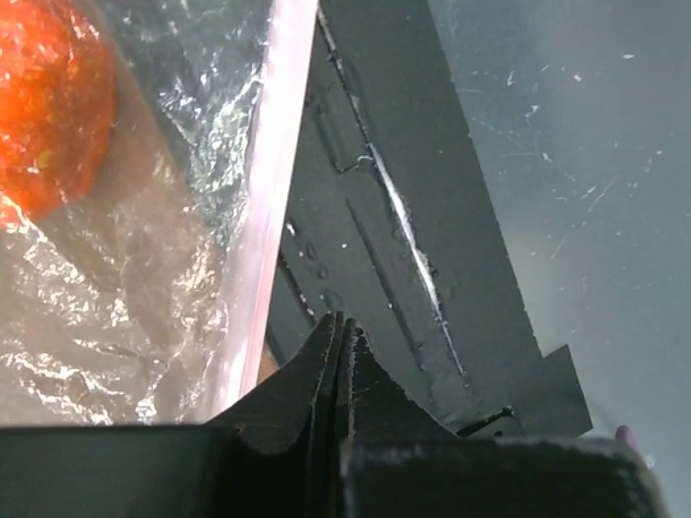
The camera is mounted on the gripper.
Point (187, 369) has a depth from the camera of 250 mm.
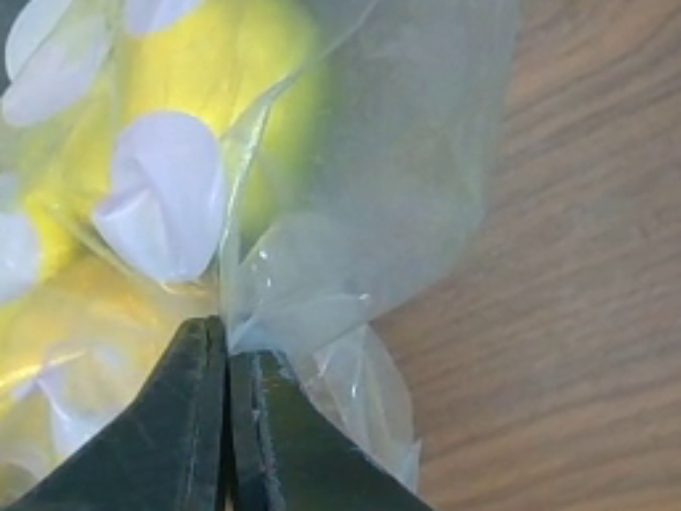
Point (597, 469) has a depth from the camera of 318 mm.
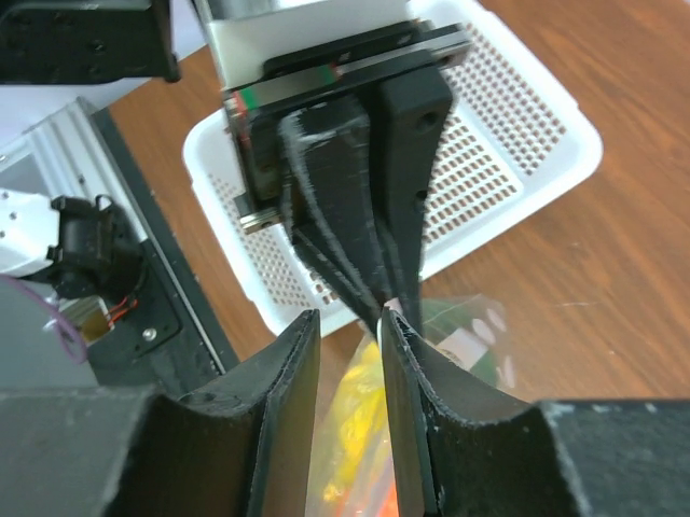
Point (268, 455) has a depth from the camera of 60 mm.
